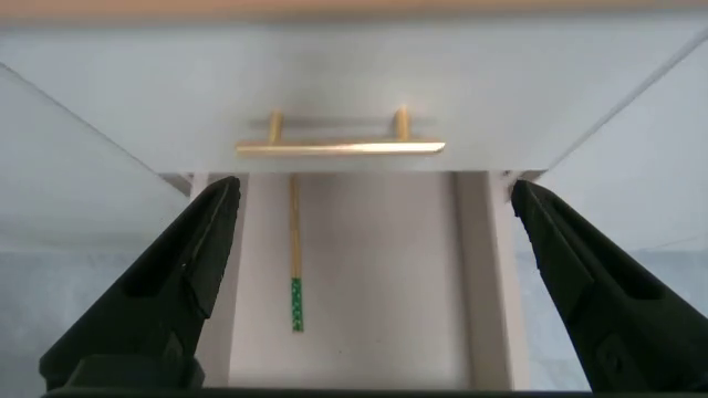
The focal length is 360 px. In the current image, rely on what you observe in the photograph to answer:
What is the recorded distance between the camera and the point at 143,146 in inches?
11.27

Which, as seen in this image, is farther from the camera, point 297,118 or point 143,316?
point 297,118

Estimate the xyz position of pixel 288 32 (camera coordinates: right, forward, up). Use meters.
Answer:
(-0.030, 0.171, 0.078)

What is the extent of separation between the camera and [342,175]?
53.4 cm

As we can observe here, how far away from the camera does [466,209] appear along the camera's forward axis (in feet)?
1.511

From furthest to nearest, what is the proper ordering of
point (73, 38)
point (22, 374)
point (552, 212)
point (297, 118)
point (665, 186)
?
point (22, 374), point (665, 186), point (297, 118), point (73, 38), point (552, 212)

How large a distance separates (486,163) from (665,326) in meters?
0.261

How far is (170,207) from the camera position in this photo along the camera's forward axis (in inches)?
18.13

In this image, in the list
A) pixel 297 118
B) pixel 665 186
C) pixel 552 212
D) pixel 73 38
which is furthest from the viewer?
pixel 665 186

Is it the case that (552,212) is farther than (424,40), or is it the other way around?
(424,40)

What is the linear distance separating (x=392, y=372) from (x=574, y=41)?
431mm

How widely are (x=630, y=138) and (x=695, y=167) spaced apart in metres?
0.118

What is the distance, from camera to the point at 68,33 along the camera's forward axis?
172 mm

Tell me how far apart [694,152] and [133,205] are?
568 mm

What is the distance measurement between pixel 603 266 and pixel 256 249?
48.0 cm

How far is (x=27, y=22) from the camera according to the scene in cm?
16.6

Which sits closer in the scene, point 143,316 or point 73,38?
point 143,316

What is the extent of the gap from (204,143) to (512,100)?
0.732 feet

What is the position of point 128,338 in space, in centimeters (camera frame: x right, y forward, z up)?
(-4.1, 6.6, -2.6)

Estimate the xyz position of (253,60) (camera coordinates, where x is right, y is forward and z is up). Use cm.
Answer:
(-5.2, 19.0, 7.3)

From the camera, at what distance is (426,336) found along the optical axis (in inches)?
18.76

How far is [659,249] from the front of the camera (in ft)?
2.351

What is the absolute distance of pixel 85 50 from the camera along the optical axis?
0.182 metres
